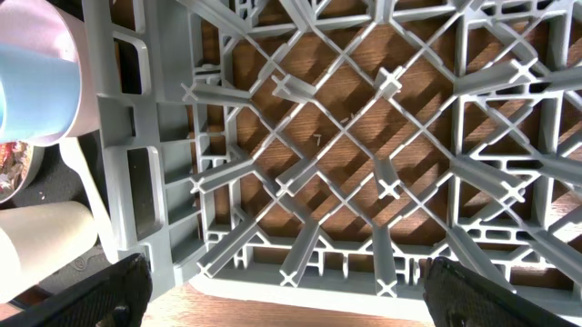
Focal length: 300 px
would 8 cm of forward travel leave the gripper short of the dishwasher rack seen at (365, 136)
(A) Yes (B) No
A
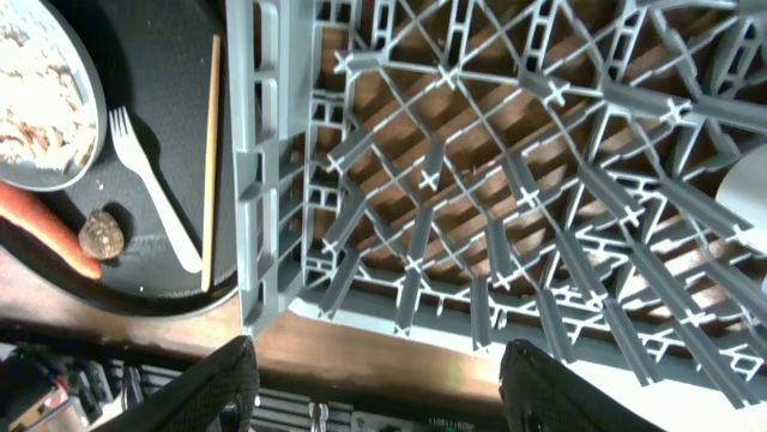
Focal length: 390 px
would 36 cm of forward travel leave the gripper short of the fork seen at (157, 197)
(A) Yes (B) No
B
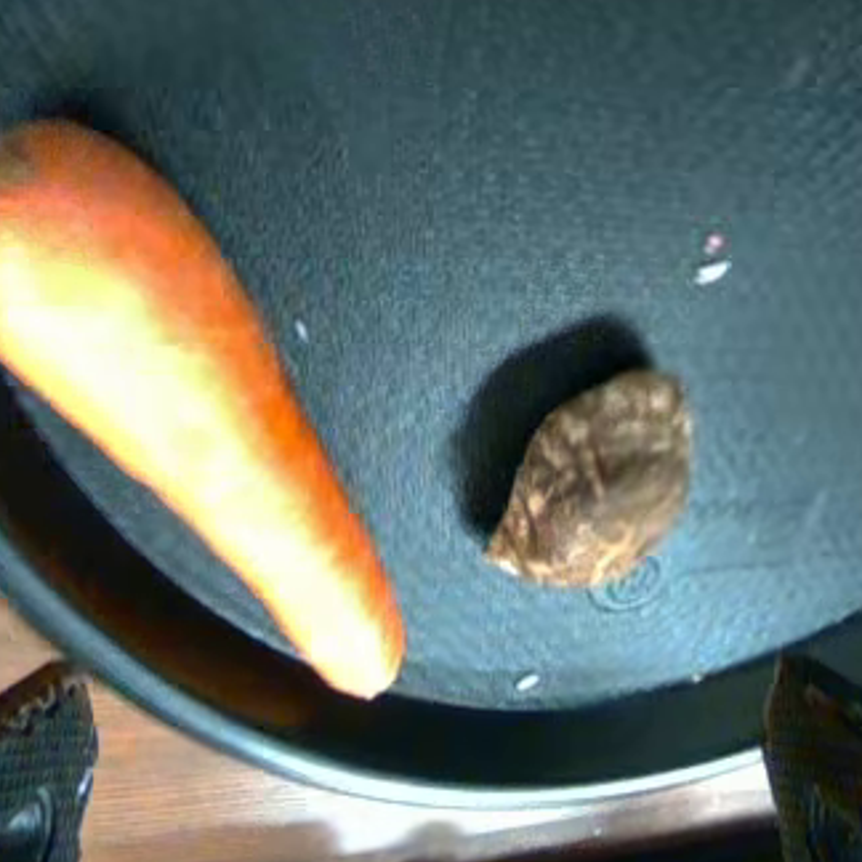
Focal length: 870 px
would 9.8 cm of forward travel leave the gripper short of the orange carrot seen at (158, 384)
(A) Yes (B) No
B
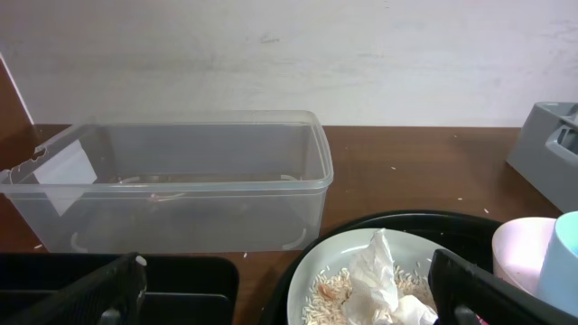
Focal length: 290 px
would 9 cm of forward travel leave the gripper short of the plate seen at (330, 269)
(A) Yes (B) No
A
